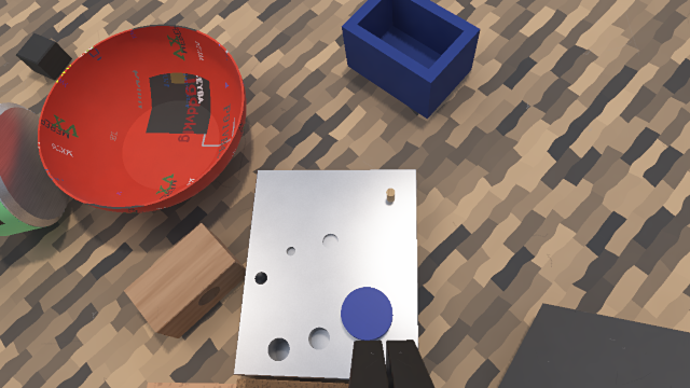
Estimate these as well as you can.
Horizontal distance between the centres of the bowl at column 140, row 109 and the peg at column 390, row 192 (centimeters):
17.4
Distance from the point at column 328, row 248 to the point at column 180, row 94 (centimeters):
17.9
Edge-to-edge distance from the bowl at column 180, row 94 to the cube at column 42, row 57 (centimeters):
6.2
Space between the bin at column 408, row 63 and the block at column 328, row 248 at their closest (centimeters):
5.4
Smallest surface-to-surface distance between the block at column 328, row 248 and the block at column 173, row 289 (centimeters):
0.6
